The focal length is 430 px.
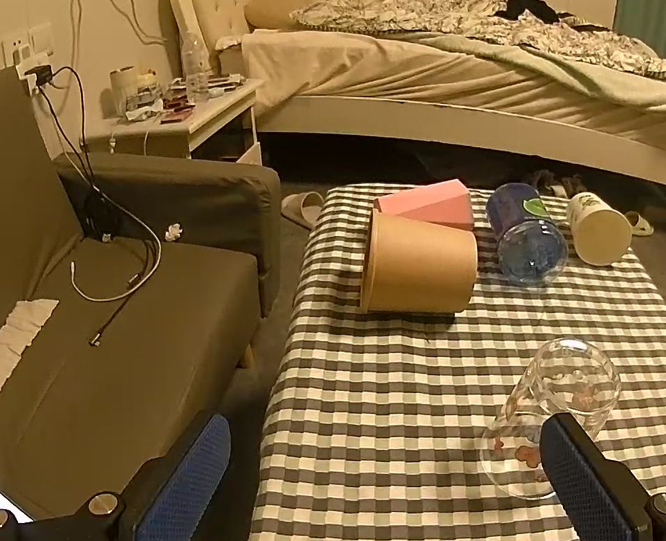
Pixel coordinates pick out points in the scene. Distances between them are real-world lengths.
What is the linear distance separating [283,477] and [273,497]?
0.63 inches

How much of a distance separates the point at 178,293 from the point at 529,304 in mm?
578

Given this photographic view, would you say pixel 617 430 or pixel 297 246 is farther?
pixel 297 246

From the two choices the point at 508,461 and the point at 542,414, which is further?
the point at 508,461

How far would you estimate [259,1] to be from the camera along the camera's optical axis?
1529mm

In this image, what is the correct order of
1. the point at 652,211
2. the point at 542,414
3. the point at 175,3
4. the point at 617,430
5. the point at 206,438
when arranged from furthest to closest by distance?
the point at 652,211 → the point at 175,3 → the point at 617,430 → the point at 542,414 → the point at 206,438

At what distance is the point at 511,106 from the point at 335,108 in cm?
59.5

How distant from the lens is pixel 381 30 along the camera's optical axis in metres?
1.290

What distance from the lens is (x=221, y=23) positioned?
54.56 inches

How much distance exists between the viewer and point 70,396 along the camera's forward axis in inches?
21.52

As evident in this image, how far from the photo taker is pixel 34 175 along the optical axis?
0.743m

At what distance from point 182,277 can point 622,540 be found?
776 mm

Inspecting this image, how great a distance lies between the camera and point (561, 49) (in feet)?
3.822

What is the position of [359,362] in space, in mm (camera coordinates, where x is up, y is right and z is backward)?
(-72, 20, -331)

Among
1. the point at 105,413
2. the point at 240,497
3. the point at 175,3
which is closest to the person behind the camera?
the point at 105,413

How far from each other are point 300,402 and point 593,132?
1400 millimetres

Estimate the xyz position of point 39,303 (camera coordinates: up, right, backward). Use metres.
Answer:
(-0.052, -0.592, -0.703)

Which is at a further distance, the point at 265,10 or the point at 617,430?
the point at 265,10

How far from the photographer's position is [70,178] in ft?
2.708

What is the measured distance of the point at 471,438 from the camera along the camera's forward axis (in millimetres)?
273

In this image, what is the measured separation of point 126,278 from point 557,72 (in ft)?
4.416

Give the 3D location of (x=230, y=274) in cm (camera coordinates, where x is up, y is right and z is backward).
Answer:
(-0.6, -18.9, -77.1)

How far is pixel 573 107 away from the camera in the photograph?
46.78 inches
